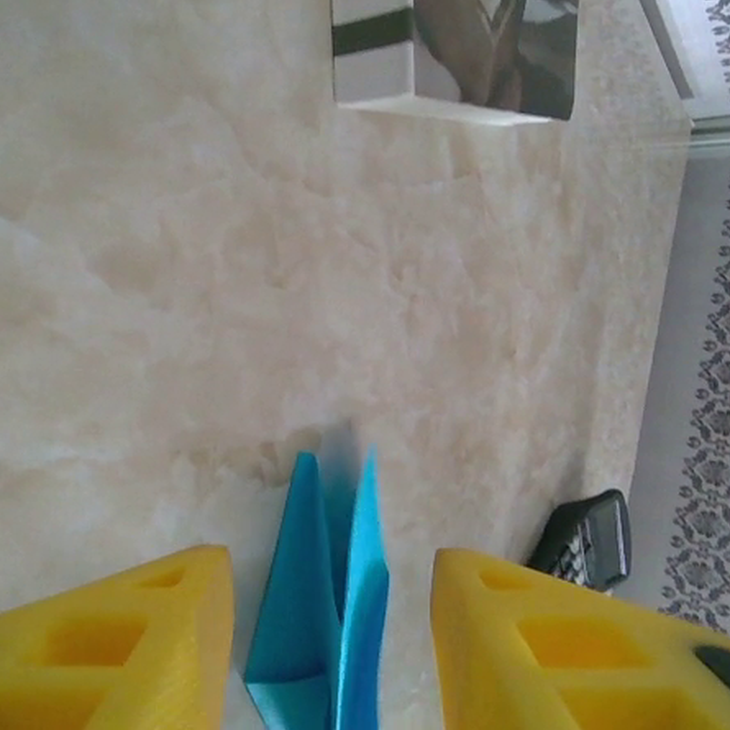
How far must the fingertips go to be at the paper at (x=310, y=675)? ~233 millimetres
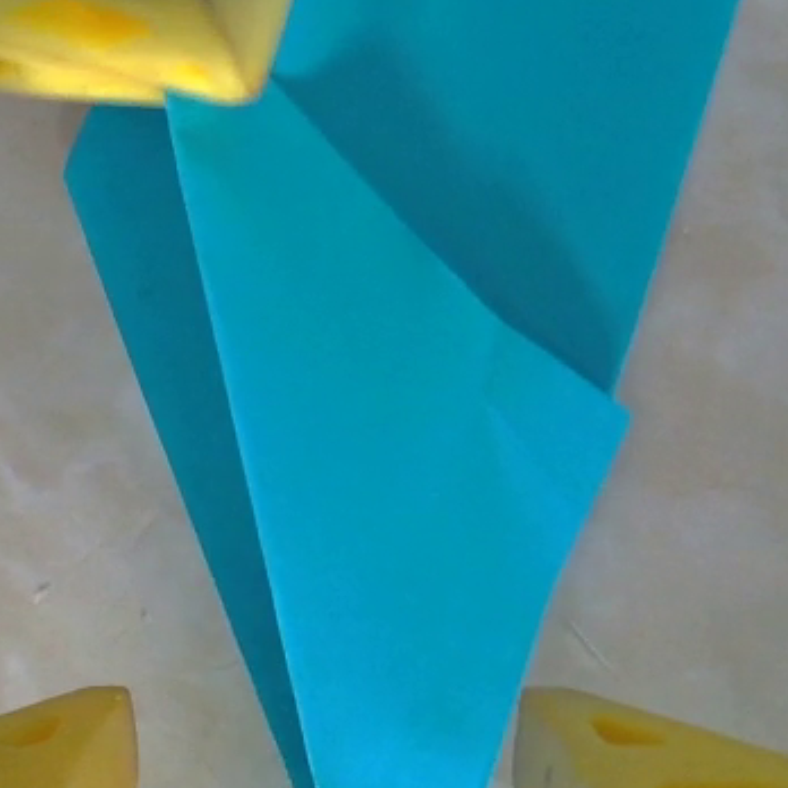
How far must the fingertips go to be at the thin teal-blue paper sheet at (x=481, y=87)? ~110 millimetres
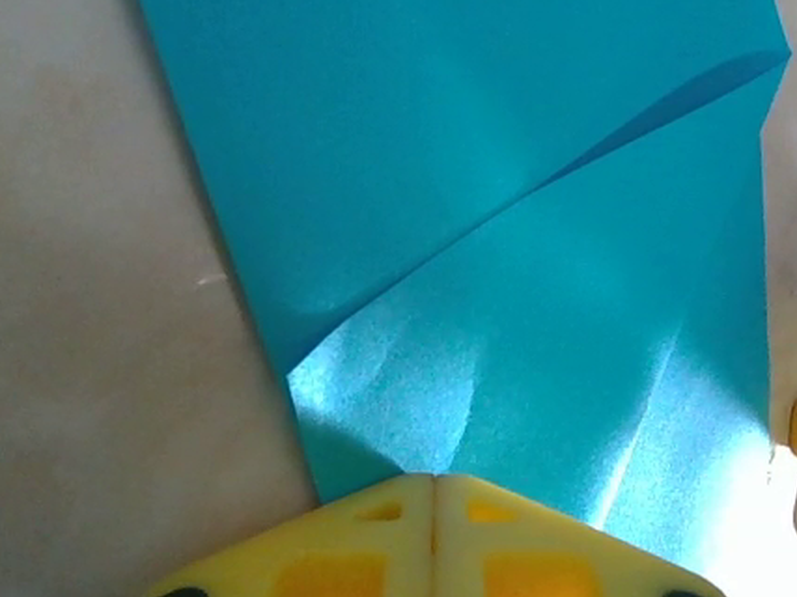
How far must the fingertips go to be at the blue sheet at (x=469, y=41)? ~58 millimetres
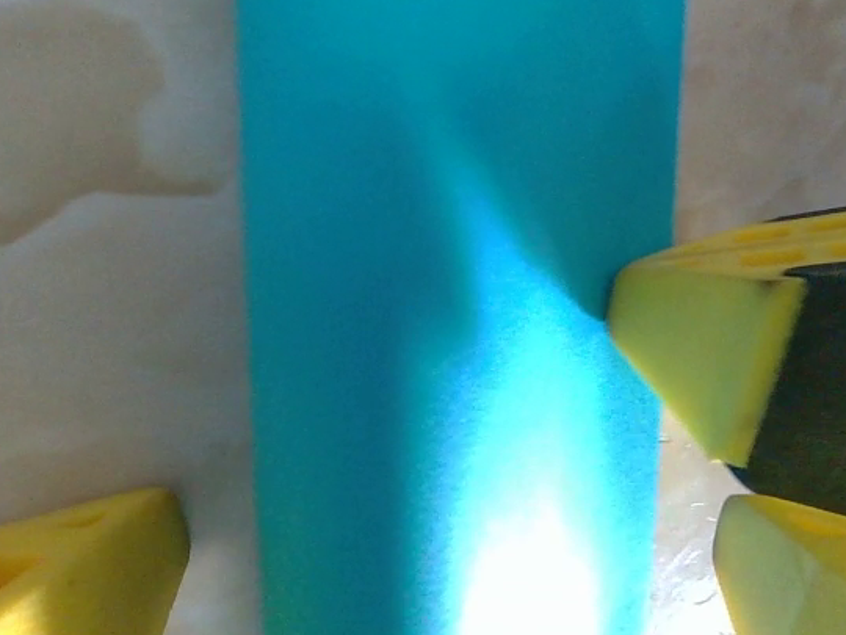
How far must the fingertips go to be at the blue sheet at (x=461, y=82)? ~71 millimetres
